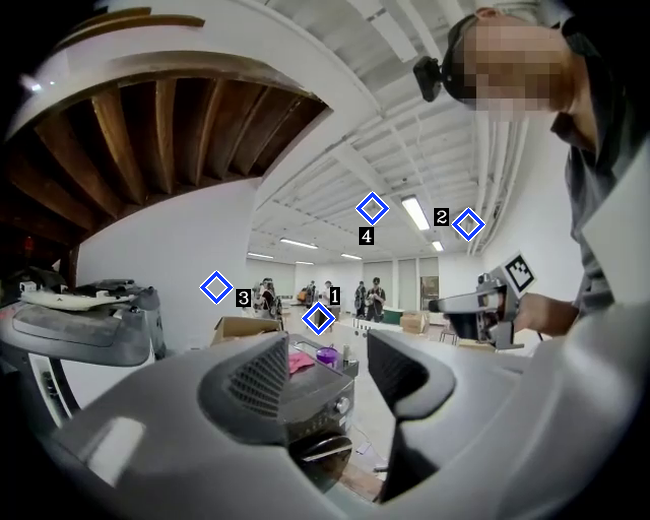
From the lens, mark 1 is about 432 cm away.
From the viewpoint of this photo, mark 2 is 232 cm away.
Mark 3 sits 137 cm from the camera.
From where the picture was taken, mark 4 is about 200 cm away.
